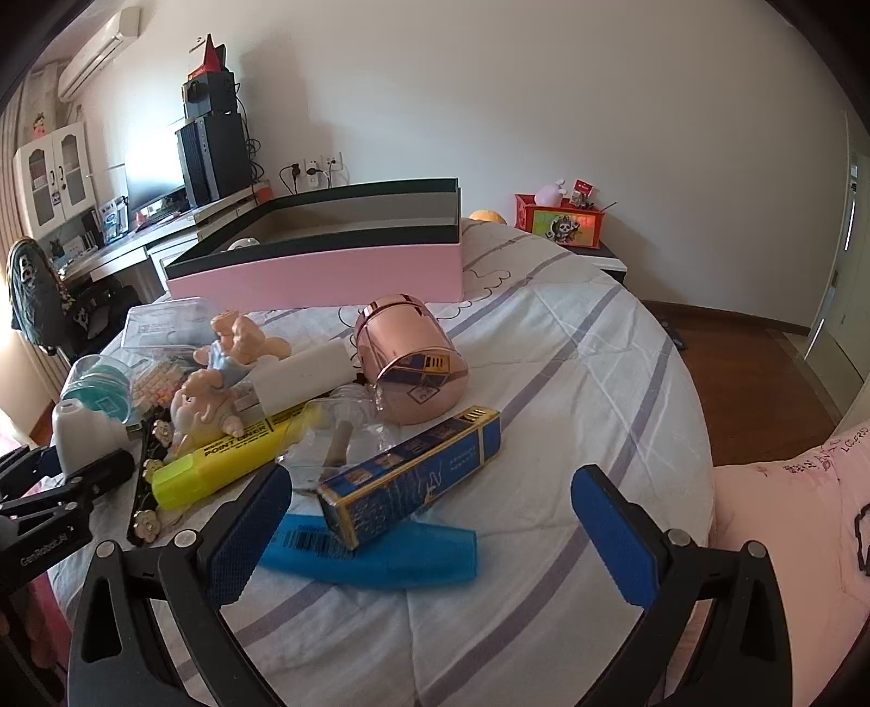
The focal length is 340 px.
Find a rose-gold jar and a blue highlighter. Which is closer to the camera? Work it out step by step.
Rose-gold jar: pixel (408, 365), depth ≈ 14.3 cm
Blue highlighter: pixel (381, 555), depth ≈ 9.8 cm
Depths: 9.8 < 14.3
Closer: blue highlighter
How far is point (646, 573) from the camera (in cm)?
5.6
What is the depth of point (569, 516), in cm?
11.5
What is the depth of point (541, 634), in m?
0.081
